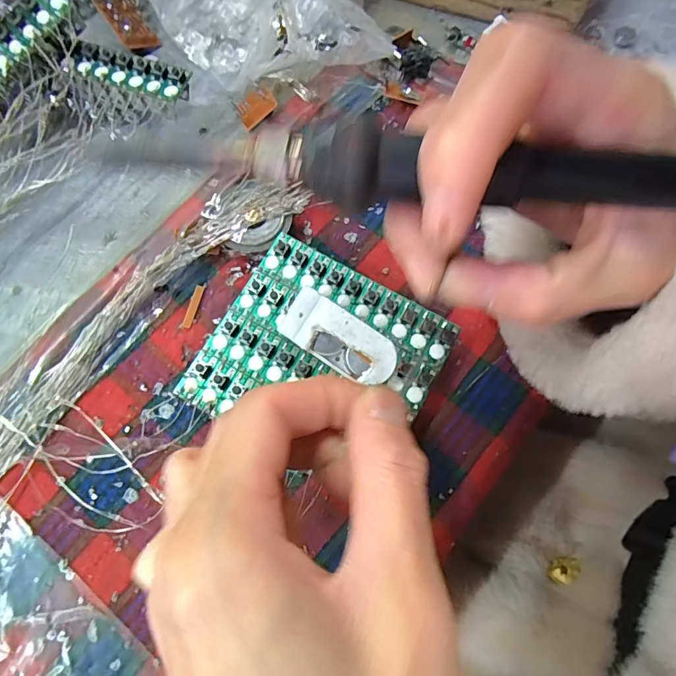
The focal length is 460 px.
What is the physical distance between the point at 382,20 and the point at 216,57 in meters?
0.104

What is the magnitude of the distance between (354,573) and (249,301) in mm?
139

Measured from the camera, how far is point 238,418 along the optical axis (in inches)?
4.49

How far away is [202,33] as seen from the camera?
0.266m

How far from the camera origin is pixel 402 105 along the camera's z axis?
9.99 inches

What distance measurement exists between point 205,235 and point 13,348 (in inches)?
4.18

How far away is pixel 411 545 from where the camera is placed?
9.5 centimetres

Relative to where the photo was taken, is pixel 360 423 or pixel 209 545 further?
pixel 360 423

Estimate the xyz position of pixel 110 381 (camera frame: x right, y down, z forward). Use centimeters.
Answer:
(-10.5, 2.0, 21.1)

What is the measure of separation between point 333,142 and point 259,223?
122 mm

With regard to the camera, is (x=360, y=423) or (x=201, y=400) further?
(x=201, y=400)

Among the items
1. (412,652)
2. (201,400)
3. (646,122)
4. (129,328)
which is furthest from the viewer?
(129,328)

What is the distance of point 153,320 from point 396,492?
6.37 inches

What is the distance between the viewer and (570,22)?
25.9cm

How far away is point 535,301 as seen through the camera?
11.9 centimetres

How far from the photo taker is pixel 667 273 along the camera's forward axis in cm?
12.4

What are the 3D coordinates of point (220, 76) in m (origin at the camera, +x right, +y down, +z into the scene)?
(-0.067, -0.149, 0.262)

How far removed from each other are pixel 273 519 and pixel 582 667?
0.699 ft

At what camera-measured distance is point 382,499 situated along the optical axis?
101mm

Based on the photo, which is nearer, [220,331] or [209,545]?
[209,545]

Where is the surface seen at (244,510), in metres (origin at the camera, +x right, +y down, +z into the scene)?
(-0.019, 0.035, 0.093)

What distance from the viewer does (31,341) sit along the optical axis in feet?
0.709

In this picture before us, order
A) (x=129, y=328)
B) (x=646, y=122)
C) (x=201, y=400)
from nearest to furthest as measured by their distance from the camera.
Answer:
(x=646, y=122), (x=201, y=400), (x=129, y=328)
